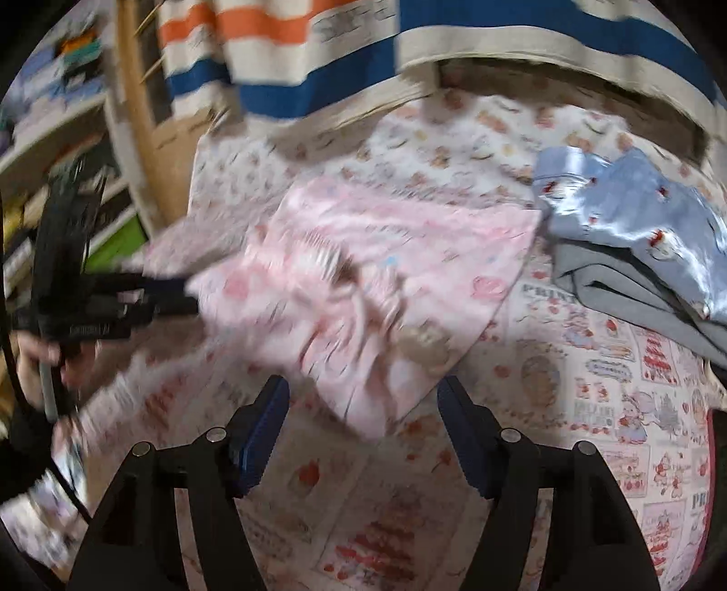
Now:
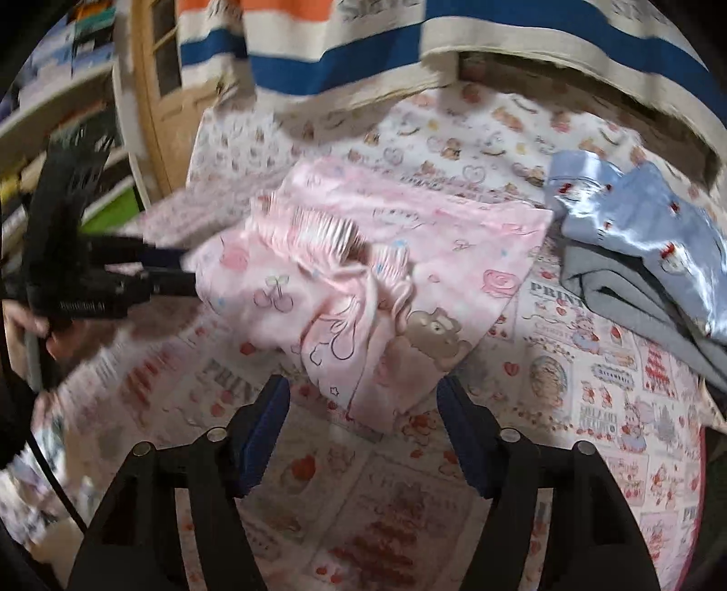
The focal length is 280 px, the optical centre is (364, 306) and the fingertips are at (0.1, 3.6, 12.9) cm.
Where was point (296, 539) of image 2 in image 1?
[304, 539]
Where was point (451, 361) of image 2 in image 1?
[442, 368]
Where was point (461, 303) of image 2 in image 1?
[451, 312]
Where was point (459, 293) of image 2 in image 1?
[449, 303]
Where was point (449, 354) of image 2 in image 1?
[439, 362]
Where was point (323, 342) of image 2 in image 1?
[319, 360]
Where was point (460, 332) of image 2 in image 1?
[450, 340]
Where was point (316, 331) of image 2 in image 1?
[314, 350]
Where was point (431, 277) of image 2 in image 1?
[421, 290]
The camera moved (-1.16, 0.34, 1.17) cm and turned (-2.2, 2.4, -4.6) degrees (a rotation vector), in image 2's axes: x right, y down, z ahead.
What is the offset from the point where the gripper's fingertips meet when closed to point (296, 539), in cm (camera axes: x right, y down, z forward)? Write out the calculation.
Same point in image 1: (304, 539)
Lens distortion: too large to triangulate
Estimated depth ≈ 8.8 cm
Right of the camera ≈ -3.0 cm
Down from the camera ≈ 10.1 cm
Offset = (right, down, depth) - fingertips = (-3.0, 10.1, 8.8) - (0.1, 3.6, 12.9) = (-3.1, 6.5, -4.1) cm
Would the fingertips close on that exact spot? no
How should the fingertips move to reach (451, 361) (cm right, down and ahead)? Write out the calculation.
Same point in image 1: (442, 368)
Lens distortion: small
Without the rotation = (442, 368) rotated by (2.2, -2.4, 4.6) degrees = (424, 362)
Disparity in x = 424 - 451 = -27 px
Pixels from centre = 424 - 364 = 60 px
Depth = (focal length × move right - pixels from centre × move ahead) / disparity = (280 × (-1.16) - 60 × 1.17) / (-27) = (-324.8 - 70.2) / (-27) = -395 / (-27) = 14.6 cm
Right of the camera ≈ 4.8 cm
Down from the camera ≈ 3.0 cm
Offset = (right, down, depth) - fingertips = (4.8, 3.0, 14.6) - (0.1, 3.6, 12.9) = (4.7, -0.6, 1.7) cm
Would the fingertips close on that exact spot? no
